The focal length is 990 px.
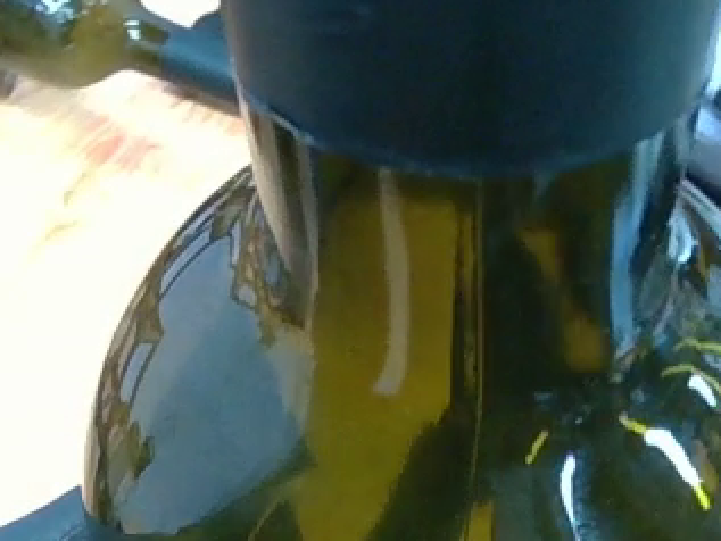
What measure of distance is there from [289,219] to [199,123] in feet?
1.739

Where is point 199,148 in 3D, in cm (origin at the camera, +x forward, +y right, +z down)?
(57.9, -9.0, -6.8)

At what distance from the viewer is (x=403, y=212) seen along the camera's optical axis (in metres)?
0.064

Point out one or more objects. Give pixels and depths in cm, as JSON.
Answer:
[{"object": "bottle", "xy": [460, 473], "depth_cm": 7.3}]

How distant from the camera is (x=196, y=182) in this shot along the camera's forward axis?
0.566 meters

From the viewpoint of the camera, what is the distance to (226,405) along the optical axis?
8.2cm

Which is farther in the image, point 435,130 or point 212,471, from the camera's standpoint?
point 212,471

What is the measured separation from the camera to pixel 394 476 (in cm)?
7.4

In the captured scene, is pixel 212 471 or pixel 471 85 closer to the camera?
pixel 471 85

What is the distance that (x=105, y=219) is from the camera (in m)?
0.541

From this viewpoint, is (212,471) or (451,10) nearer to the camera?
(451,10)

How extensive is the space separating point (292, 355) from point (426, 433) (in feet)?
0.041

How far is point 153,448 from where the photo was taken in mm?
88

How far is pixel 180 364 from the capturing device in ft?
0.284

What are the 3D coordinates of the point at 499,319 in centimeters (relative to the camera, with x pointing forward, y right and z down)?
(6.8, 1.0, 0.3)

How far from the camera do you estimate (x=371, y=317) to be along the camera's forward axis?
71 mm

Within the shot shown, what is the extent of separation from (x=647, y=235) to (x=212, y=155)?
0.523m
